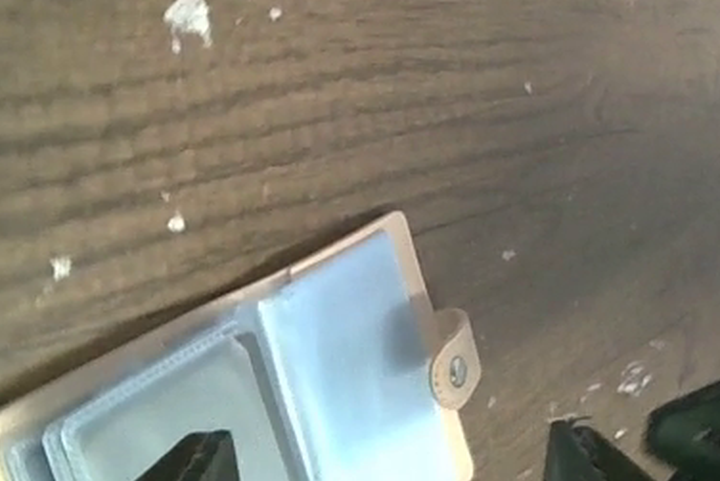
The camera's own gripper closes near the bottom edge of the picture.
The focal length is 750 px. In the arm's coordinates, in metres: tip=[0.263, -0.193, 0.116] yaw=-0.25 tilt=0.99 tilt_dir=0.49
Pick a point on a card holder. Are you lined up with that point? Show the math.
Card holder: at (334, 376)
Where the gripper would land if lowered vertically: (60, 416)
Error right in the image: about 0.085 m
Error up in the image: about 0.003 m
Image right, in the arm's axes = (cos(yaw), sin(yaw)) = (cos(-0.25), sin(-0.25)) = (0.969, -0.247)
Image up, in the arm's axes = (-sin(yaw), cos(yaw)) = (0.247, 0.969)
Move = error right * image right + error up * image up = 0.085 * (0.969, -0.247) + 0.003 * (0.247, 0.969) = (0.083, -0.018) m
Target = tip + move = (0.263, -0.193) + (0.083, -0.018) = (0.346, -0.211) m
Length of the move = sqrt(0.083^2 + (-0.018)^2) = 0.085 m
Lined up (within 0.02 m)? 0.085 >= 0.02, so no
